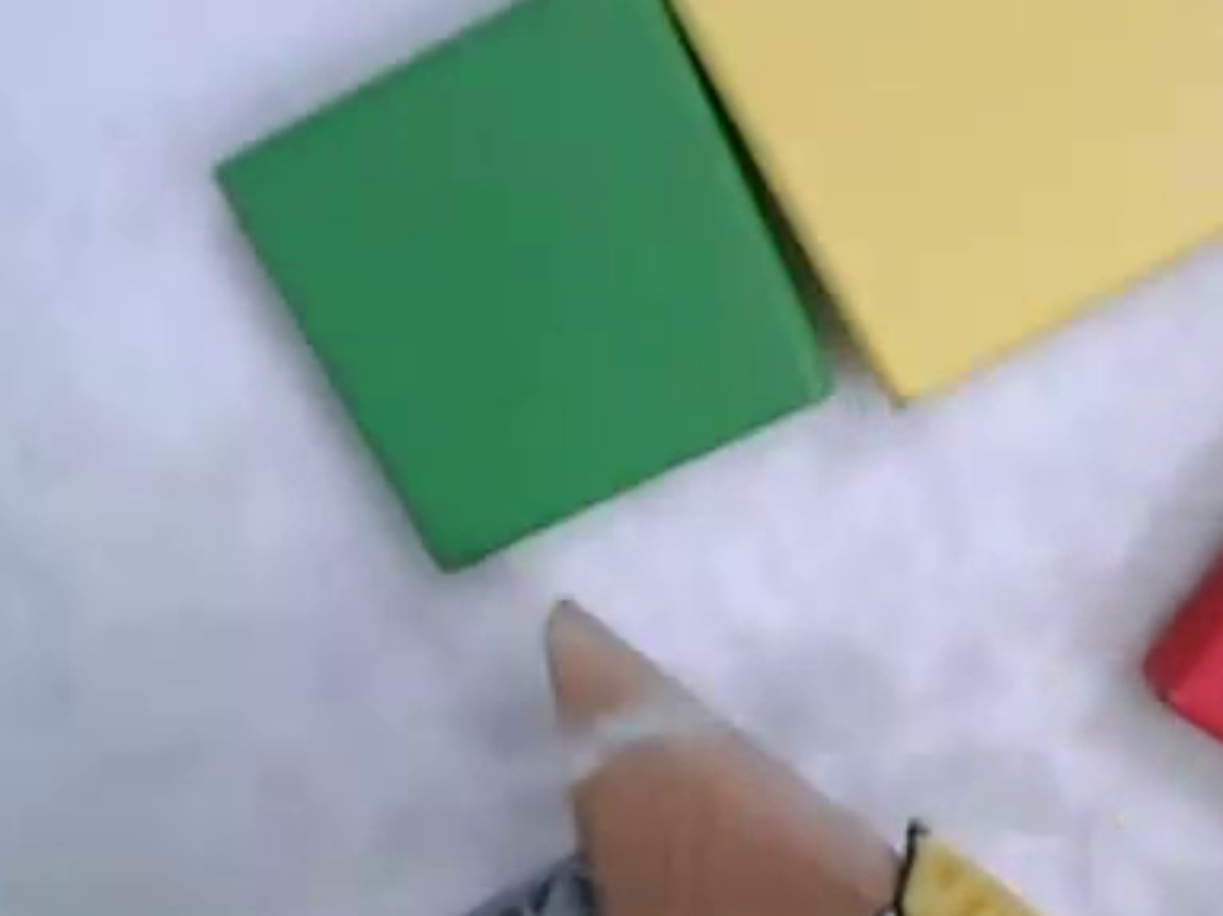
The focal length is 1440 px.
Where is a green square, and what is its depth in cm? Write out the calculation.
Pixel: (512, 237)
Endpoints: (424, 57), (637, 483)
Span in the image = √((637 − 424)² + (483 − 57)²) = 476 px
Actual span ≈ 3.5 cm
Depth = focal length × actual span / span in the image = 1440 × 3.5 / 476 = 10.6 cm
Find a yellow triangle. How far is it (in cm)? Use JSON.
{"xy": [1010, 94], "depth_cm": 10.6}
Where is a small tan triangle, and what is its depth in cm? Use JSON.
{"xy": [739, 882], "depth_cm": 11.5}
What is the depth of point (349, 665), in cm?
13.1
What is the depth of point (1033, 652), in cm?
12.9
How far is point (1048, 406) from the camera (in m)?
0.12
